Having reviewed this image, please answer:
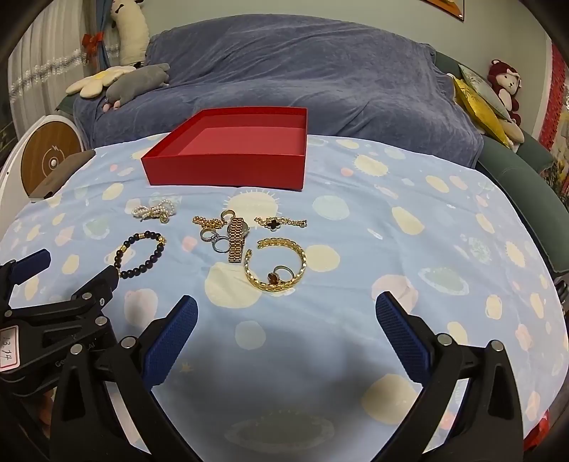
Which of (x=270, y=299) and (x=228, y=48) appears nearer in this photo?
(x=270, y=299)

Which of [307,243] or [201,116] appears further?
[201,116]

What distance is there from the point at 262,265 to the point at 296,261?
3.2 cm

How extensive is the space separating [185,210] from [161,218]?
32mm

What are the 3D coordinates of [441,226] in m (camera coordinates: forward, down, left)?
(0.249, -0.006, -0.220)

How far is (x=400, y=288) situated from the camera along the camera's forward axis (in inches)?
7.27

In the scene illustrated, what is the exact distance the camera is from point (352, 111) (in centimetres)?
74.1

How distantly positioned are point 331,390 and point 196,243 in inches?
7.38

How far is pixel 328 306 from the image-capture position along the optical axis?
17.4 cm

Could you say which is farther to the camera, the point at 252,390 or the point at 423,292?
the point at 423,292

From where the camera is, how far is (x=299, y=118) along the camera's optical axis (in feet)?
1.382

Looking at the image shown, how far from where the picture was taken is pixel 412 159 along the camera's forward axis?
0.385 metres

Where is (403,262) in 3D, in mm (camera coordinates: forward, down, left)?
(207, 33, -126)

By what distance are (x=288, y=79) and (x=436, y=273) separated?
1102 millimetres

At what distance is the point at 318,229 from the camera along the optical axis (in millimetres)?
238

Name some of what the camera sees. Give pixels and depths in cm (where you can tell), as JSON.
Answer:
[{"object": "watch band", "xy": [237, 236]}, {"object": "gold bangle", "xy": [299, 274]}, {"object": "empty red box", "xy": [228, 171], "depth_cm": 26.8}, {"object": "red plush", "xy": [498, 92]}, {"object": "dark bead bracelet", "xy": [123, 251]}]

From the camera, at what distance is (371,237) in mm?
233

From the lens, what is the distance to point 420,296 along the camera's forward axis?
0.178m
